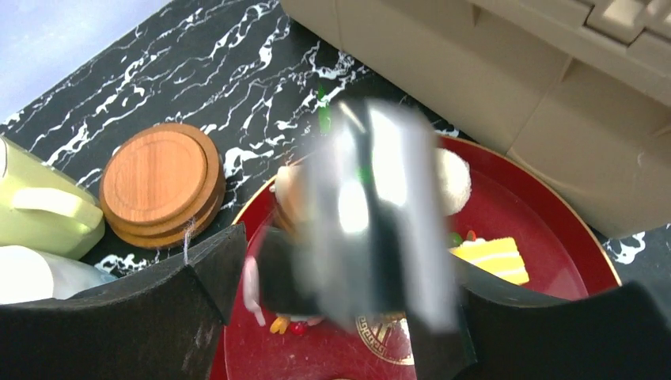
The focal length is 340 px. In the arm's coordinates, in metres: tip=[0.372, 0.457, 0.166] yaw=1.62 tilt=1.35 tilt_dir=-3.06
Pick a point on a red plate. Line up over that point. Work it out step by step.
Red plate: at (516, 209)
Where the gripper would land: (348, 294)
Offset right in the picture ~ 0.142 m
Offset up in the picture ~ 0.064 m
Picture right, in the arm's axes = (cos(yaw), sin(yaw)) = (cos(1.62), sin(1.62)) = (-0.049, 0.999)
Picture up, in the arm's axes = (-sin(yaw), cos(yaw)) = (-0.999, -0.049)
Move = offset right * picture right + offset up * picture up = 0.142 * (-0.049, 0.999) + 0.064 * (-0.999, -0.049) = (-0.071, 0.139) m
Target = tip + move = (0.372, 0.457) + (-0.071, 0.139) = (0.301, 0.596) m
Length of the move = sqrt((-0.071)**2 + 0.139**2) = 0.156 m
Lined up before the move (within 0.02 m)? 0.156 >= 0.02, so no
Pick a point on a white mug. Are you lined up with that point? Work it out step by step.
White mug: at (40, 276)
Where the gripper would land: (348, 294)
Offset right in the picture ~ -0.189 m
Offset up in the picture ~ 0.000 m
Picture right, in the arm's axes = (cos(yaw), sin(yaw)) = (cos(1.62), sin(1.62)) = (-0.049, 0.999)
Picture up, in the arm's axes = (-sin(yaw), cos(yaw)) = (-0.999, -0.049)
Move = offset right * picture right + offset up * picture up = -0.189 * (-0.049, 0.999) + 0.000 * (-0.999, -0.049) = (0.009, -0.189) m
Target = tip + move = (0.372, 0.457) + (0.009, -0.189) = (0.381, 0.268) m
Length of the move = sqrt(0.009**2 + (-0.189)**2) = 0.189 m
Lined up (within 0.02 m)? 0.189 >= 0.02, so no
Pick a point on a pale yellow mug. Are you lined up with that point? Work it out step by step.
Pale yellow mug: at (52, 221)
Where the gripper would land: (348, 294)
Offset right in the picture ~ -0.218 m
Offset up in the picture ~ 0.048 m
Picture right, in the arm's axes = (cos(yaw), sin(yaw)) = (cos(1.62), sin(1.62)) = (-0.049, 0.999)
Picture up, in the arm's axes = (-sin(yaw), cos(yaw)) = (-0.999, -0.049)
Move = offset right * picture right + offset up * picture up = -0.218 * (-0.049, 0.999) + 0.048 * (-0.999, -0.049) = (-0.037, -0.220) m
Target = tip + move = (0.372, 0.457) + (-0.037, -0.220) = (0.335, 0.237) m
Length of the move = sqrt((-0.037)**2 + (-0.220)**2) = 0.223 m
Lined up (within 0.02 m)? 0.223 >= 0.02, so no
